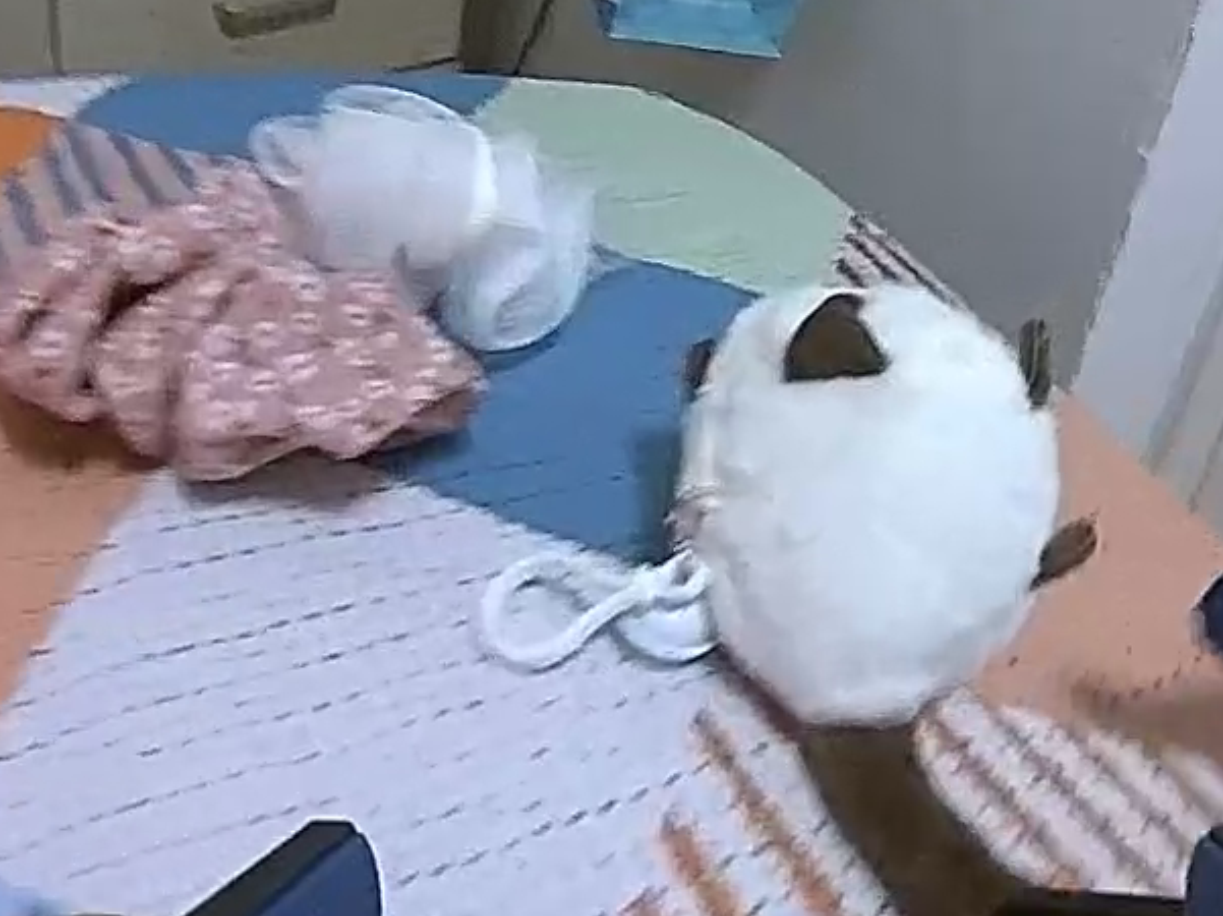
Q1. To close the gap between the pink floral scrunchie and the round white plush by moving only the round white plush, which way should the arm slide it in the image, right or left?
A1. Left

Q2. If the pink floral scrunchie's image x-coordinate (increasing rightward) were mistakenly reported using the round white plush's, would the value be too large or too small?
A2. Too large

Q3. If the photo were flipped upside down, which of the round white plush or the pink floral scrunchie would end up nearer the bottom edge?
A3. The pink floral scrunchie

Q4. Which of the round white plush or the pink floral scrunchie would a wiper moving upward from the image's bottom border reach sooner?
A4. The round white plush

